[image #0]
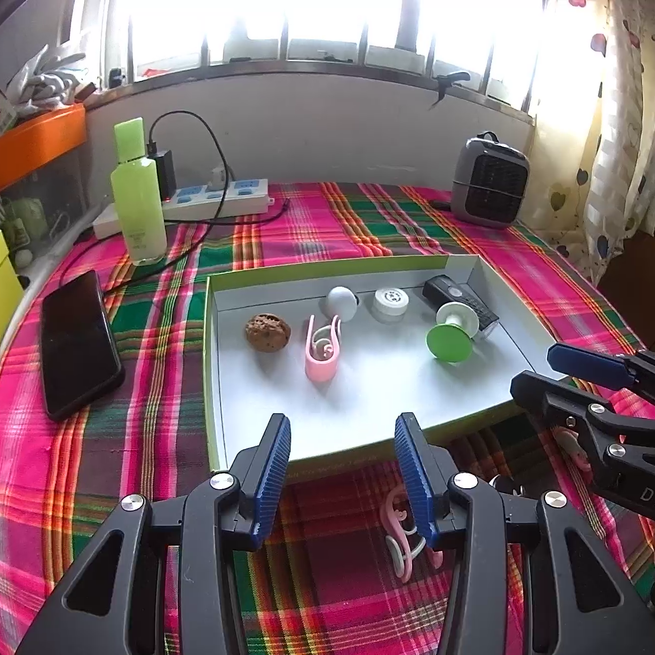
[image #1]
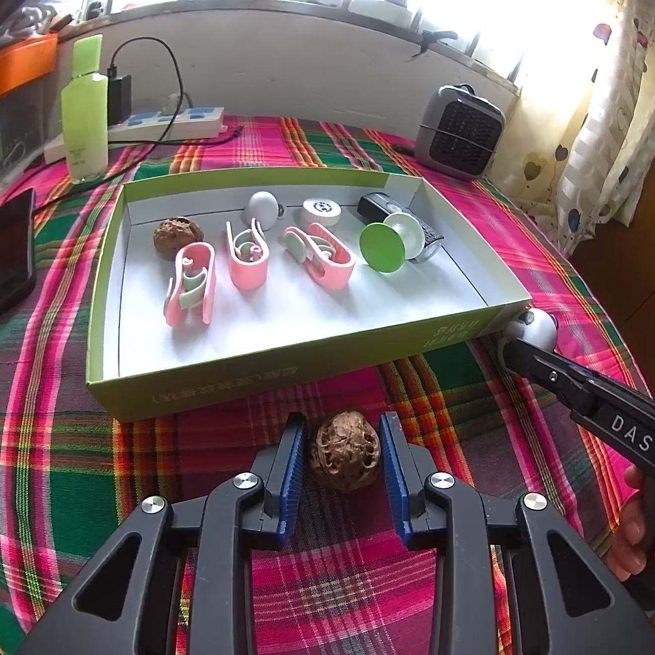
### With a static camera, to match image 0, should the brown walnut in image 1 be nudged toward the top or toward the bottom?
Toward the top

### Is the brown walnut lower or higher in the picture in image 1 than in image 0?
Lower

